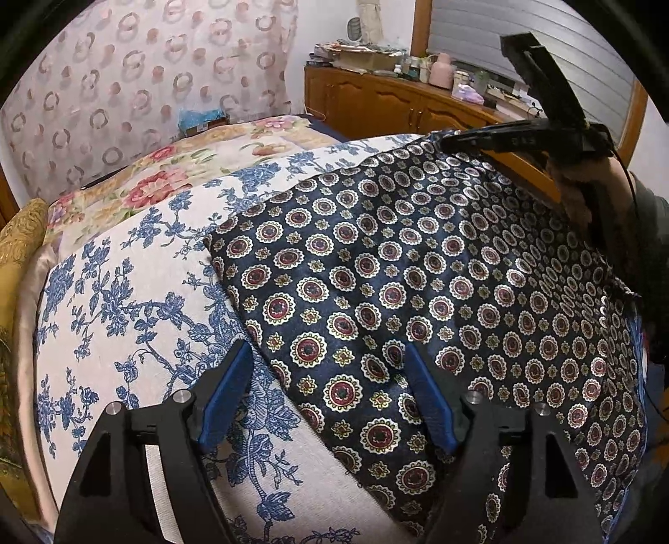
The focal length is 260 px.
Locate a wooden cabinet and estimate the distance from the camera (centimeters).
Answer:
(397, 100), 112.7 centimeters

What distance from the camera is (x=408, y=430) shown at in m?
0.09

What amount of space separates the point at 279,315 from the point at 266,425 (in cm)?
5.3

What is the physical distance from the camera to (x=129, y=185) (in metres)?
0.73

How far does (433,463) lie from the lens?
82mm

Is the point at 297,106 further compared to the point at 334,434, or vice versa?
the point at 297,106

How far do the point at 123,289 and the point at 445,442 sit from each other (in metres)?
0.20

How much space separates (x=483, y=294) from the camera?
5.46 inches

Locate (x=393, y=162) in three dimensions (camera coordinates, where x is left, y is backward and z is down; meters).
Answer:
(-0.056, -0.199, -0.102)

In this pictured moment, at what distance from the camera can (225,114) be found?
1.42 metres

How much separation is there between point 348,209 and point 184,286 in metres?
0.12

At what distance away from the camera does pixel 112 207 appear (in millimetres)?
644

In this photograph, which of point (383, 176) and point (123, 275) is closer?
point (123, 275)

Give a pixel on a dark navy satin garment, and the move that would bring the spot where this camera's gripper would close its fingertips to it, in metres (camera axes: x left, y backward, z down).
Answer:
(418, 272), offset (-0.054, -0.016, -0.041)

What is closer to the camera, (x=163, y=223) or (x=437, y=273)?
(x=437, y=273)

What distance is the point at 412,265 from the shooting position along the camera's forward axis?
0.15 m

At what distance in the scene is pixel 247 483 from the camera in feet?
0.27

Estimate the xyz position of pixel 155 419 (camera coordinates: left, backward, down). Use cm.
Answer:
(5.5, -6.1, 4.4)

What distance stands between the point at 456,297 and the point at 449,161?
0.16 metres
